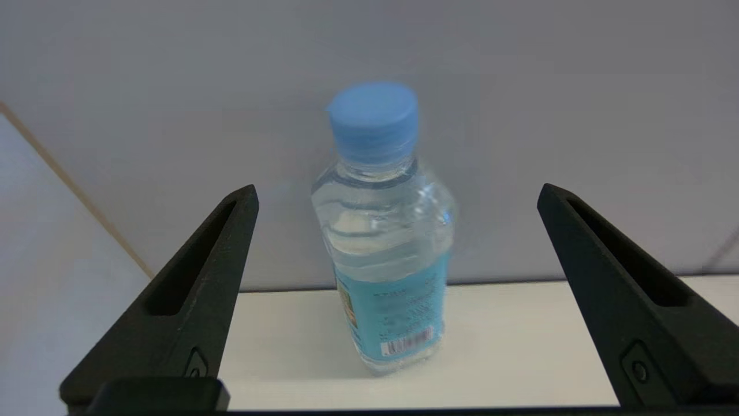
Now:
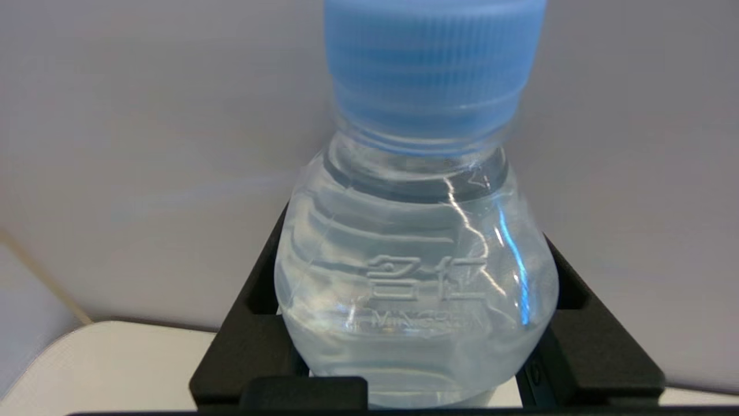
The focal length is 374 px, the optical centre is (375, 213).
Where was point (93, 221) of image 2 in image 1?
[169, 218]
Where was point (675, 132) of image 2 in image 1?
[523, 106]
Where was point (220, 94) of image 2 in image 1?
[252, 123]
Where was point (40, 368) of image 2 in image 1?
hidden
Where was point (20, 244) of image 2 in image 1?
[118, 243]
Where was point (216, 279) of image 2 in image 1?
[256, 247]
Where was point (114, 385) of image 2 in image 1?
hidden
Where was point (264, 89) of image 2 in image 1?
[278, 117]
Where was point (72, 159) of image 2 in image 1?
[157, 178]
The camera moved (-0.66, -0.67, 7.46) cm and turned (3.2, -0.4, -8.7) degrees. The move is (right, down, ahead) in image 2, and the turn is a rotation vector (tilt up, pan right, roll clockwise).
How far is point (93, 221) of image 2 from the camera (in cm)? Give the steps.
Match in image 1: (169, 218)
Lens distortion: small
With the camera's turn undone = (169, 218) rotated by (-3.2, 0.4, 8.7) degrees = (172, 208)
Shift in x = 172 - 93 = 79 px
Pixels from centre = 172 - 375 = -203 px
Depth = (focal length * move right - pixels from centre * move ahead) / shift = (374 * (-0.66) - (-203) * 7.46) / 79 = (-246.84 - (-1514.38)) / 79 = 1267.54 / 79 = 16.0 cm
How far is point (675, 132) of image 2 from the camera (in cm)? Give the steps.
Match in image 1: (523, 106)
Lens distortion: small
With the camera's turn undone = (523, 106) rotated by (-3.2, 0.4, 8.7) degrees = (537, 151)
Shift in x = 537 - 675 = -138 px
Pixels from centre = 537 - 375 = 162 px
Depth = (focal length * move right - pixels from centre * move ahead) / shift = (374 * (-0.66) - 162 * 7.46) / (-138) = (-246.84 - 1208.52) / (-138) = -1455.36 / (-138) = 10.5 cm
